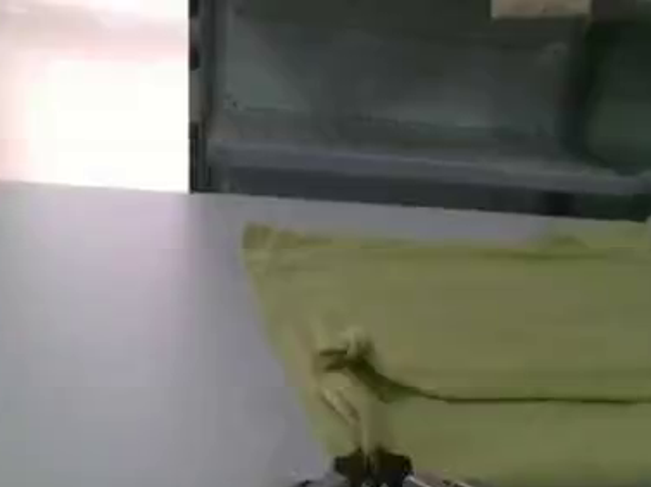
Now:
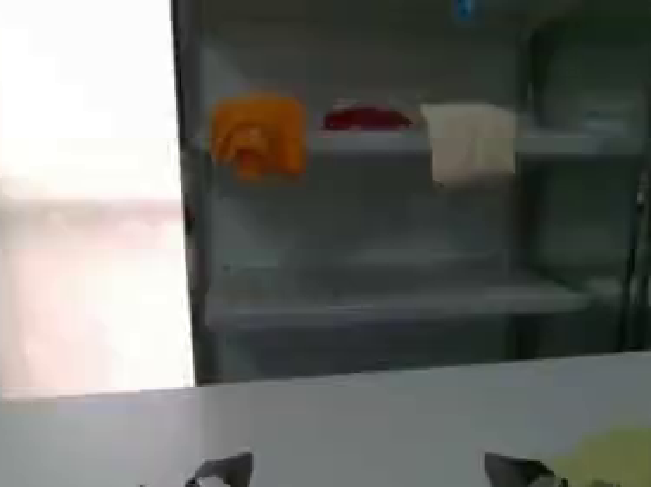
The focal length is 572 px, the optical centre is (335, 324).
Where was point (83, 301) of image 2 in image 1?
[75, 128]
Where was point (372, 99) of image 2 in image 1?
out of view
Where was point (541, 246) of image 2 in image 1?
[592, 125]
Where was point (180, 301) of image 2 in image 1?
[182, 141]
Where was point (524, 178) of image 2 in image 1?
[588, 41]
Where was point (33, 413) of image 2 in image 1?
out of view
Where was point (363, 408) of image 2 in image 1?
[390, 237]
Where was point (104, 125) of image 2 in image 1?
out of view
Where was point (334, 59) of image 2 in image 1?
out of view
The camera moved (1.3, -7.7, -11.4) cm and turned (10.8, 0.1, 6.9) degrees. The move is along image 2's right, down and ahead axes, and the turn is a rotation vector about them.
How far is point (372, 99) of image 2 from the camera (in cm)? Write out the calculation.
Same point in image 1: out of view, so can't triangulate
Depth ≈ 150.8 cm
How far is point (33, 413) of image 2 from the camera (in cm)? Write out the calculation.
Same point in image 1: out of view, so can't triangulate
Depth ≈ 59.6 cm
